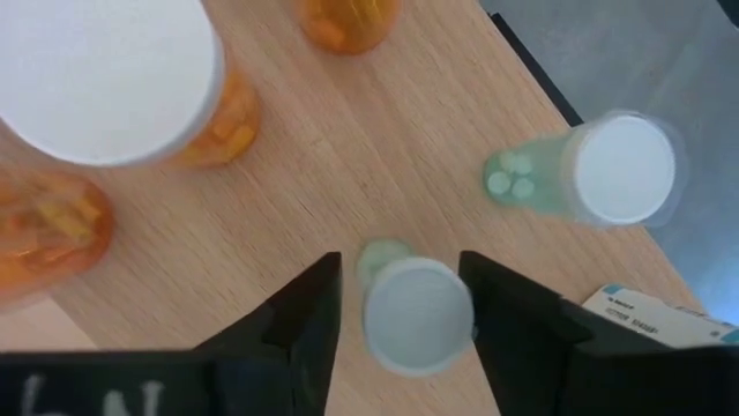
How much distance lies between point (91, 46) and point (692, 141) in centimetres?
146.1

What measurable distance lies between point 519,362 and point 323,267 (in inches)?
1.88

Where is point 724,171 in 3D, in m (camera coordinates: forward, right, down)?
(1.123, 1.077, -0.104)

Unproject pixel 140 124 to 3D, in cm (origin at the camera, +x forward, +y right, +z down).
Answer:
(7.3, -4.6, -1.6)

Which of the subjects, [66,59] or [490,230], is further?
[490,230]

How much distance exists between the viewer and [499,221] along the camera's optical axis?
14.9cm

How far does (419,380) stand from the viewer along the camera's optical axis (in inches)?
5.81

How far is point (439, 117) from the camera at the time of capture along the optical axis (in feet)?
0.475

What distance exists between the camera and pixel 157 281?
0.459ft

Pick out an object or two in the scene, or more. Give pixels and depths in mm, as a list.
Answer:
- green medicine bottle (416, 312): 84 mm
- shelf board (348, 173): 144 mm

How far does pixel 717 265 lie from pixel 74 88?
1568mm

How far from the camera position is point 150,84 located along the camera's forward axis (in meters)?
0.073

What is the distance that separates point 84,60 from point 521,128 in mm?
138

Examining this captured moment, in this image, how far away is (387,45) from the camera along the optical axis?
0.465ft

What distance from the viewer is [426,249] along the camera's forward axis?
0.483ft

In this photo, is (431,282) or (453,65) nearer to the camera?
(431,282)

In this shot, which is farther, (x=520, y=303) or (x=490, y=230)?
(x=490, y=230)

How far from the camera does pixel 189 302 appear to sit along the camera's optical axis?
141 millimetres
